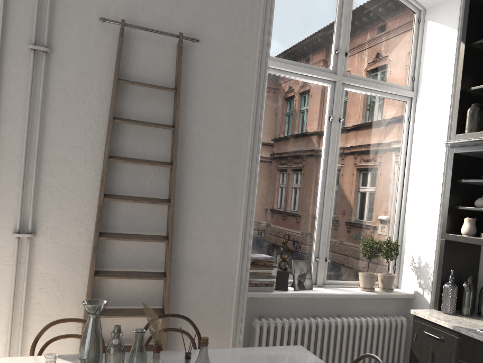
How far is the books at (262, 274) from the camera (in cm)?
396.4
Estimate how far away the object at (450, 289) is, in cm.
374.4
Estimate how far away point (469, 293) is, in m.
3.798
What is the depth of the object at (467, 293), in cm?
373.1
